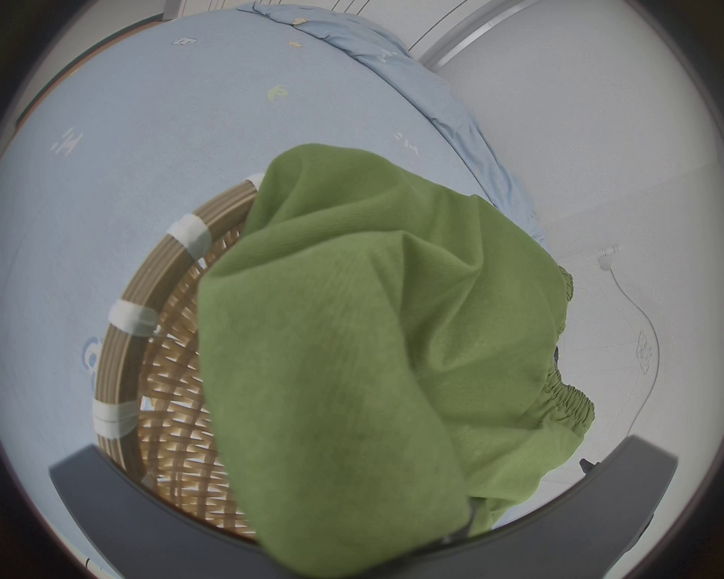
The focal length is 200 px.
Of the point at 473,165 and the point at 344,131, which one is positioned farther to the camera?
the point at 473,165

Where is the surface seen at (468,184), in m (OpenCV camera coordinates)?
(0.239, -0.236, 0.371)

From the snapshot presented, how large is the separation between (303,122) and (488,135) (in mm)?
565

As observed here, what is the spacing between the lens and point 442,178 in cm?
29.6

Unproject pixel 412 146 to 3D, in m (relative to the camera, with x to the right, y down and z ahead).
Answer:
(0.083, -0.232, 0.269)

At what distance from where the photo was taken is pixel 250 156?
12.6 centimetres

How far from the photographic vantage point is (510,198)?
0.458 m

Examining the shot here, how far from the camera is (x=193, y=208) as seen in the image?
98 millimetres

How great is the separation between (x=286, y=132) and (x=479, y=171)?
49.6 centimetres

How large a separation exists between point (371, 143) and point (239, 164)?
0.547 ft

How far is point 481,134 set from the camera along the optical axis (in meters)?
0.404

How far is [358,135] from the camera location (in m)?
0.202

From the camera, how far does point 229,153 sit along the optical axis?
11.6 centimetres

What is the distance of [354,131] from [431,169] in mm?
149

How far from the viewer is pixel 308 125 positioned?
16.4cm

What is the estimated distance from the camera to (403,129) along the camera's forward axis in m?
0.271

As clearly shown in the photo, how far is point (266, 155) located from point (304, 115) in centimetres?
8.7

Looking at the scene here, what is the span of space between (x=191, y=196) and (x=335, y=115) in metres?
0.195

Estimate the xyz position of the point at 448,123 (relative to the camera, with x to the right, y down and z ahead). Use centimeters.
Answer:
(20.8, -39.6, 35.5)
